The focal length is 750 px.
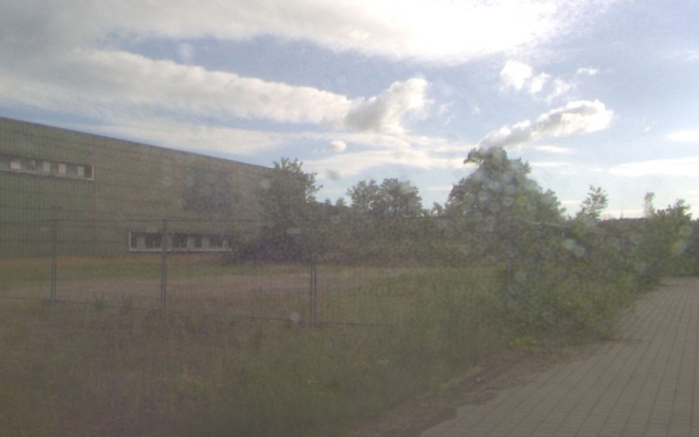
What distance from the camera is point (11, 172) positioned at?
5219 cm

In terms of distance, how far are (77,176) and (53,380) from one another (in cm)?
5338

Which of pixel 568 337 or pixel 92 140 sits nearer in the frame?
pixel 568 337

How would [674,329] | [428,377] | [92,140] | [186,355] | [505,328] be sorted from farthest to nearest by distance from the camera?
[92,140], [674,329], [505,328], [186,355], [428,377]

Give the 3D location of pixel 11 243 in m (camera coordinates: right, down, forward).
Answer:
(-24.52, 1.69, 52.16)

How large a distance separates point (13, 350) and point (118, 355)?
2.25 metres

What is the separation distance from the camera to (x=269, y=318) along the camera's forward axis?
47.1ft

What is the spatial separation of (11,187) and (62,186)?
197 inches

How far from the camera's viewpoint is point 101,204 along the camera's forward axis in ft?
199

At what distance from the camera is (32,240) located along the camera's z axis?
53.9 meters

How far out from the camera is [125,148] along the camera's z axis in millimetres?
63673

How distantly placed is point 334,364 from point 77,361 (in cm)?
287

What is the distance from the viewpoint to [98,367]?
890cm

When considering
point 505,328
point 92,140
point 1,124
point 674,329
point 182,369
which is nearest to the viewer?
point 182,369

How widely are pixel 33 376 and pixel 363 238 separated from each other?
57376 millimetres

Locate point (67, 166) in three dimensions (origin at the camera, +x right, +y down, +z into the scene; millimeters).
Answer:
(-22499, -3973, 57898)

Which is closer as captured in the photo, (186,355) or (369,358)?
(369,358)

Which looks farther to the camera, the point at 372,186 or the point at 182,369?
the point at 372,186

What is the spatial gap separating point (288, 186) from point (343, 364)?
48310 millimetres

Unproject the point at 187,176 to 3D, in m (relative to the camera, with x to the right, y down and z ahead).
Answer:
(-15.86, -3.93, 71.88)

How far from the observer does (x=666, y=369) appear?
31.9 ft

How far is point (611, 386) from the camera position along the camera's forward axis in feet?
27.8

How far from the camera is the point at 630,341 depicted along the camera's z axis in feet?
41.2
